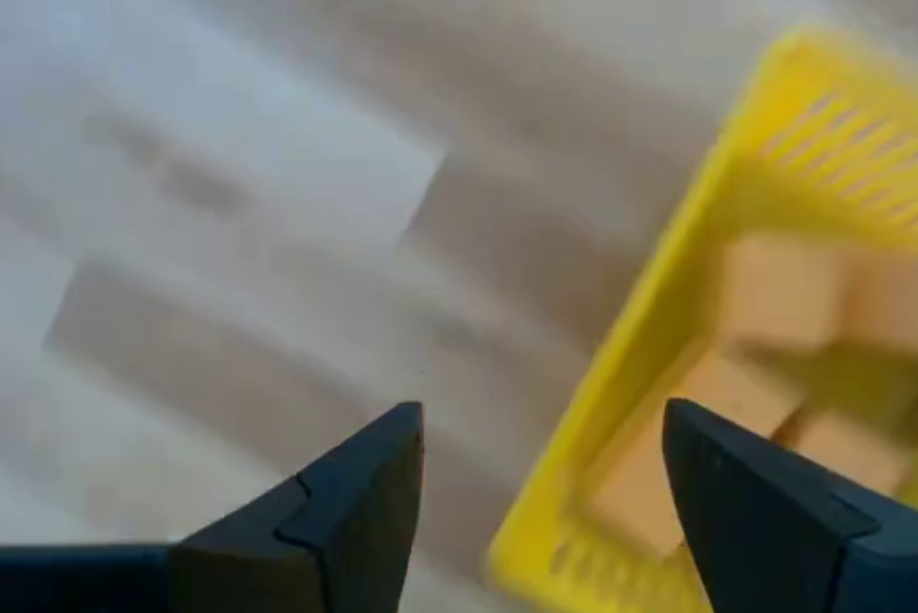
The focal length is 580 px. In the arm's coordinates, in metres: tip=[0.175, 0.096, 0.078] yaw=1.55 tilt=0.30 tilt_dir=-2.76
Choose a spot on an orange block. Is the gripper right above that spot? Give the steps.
Orange block: pixel (784, 270)
Going straight down, the gripper lands at: (557, 354)
Error right in the picture: about 0.064 m
Error up in the picture: about 0.029 m
Picture right, in the arm's axes = (cos(yaw), sin(yaw)) = (cos(1.55), sin(1.55)) = (0.021, 1.000)
Picture up, in the arm's axes = (-sin(yaw), cos(yaw)) = (-1.000, 0.021)
Move = error right * picture right + error up * picture up = 0.064 * (0.021, 1.000) + 0.029 * (-1.000, 0.021) = (-0.028, 0.065) m
New position = tip + move = (0.175, 0.096) + (-0.028, 0.065) = (0.147, 0.161) m
Distance to move = sqrt((-0.028)^2 + 0.065^2) = 0.071 m
Lined up (within 0.02 m)? 0.071 >= 0.02, so no
